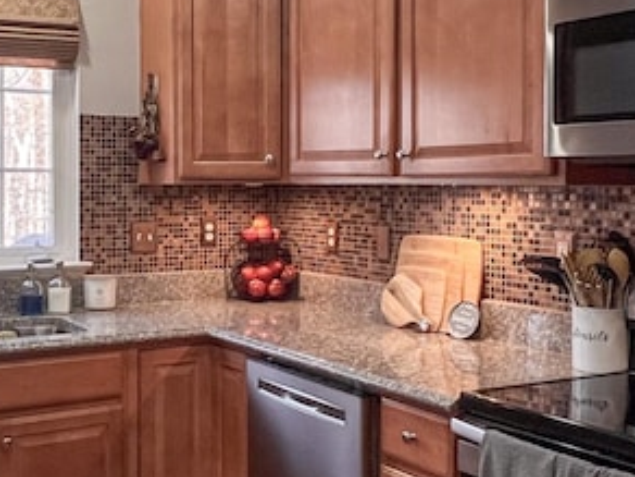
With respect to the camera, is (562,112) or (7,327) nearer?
(562,112)

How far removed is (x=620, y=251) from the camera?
98.2 inches

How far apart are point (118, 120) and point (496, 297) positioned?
157cm

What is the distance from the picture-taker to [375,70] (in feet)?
9.80

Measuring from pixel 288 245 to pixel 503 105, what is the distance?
1.59 m

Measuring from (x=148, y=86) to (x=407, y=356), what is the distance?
1556mm

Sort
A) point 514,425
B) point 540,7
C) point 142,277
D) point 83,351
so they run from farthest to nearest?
point 142,277
point 83,351
point 540,7
point 514,425

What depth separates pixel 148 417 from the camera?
315 cm

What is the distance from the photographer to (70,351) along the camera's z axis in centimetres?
300

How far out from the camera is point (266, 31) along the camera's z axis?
3468 mm

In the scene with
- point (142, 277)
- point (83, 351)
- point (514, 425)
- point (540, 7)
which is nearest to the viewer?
point (514, 425)

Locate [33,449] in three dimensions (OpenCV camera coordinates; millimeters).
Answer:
(-842, 626, 2958)

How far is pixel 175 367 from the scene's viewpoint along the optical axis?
10.5ft

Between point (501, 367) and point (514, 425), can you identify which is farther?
point (501, 367)

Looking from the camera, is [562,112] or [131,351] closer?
[562,112]

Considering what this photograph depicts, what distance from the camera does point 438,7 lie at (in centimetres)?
274

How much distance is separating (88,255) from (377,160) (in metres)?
1.26

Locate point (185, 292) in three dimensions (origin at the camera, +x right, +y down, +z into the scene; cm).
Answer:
(-50, 21, 386)

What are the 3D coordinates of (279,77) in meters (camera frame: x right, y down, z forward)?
(-0.13, -0.55, 3.48)

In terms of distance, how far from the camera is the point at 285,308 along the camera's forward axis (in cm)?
363

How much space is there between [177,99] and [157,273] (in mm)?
699

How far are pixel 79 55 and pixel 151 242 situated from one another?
0.72 meters

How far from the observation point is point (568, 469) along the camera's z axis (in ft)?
6.06
